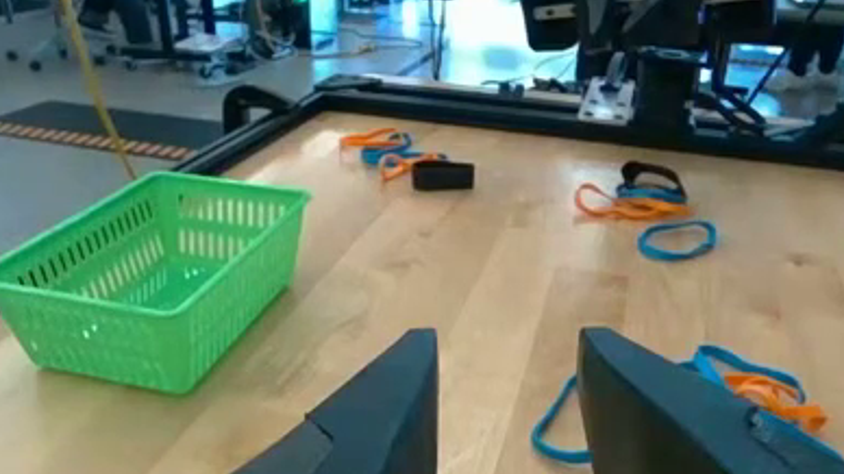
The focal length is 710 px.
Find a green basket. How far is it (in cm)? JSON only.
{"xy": [101, 314], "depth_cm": 31.2}
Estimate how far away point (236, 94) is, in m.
0.731
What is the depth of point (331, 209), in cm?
55.0
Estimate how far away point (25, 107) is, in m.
3.456
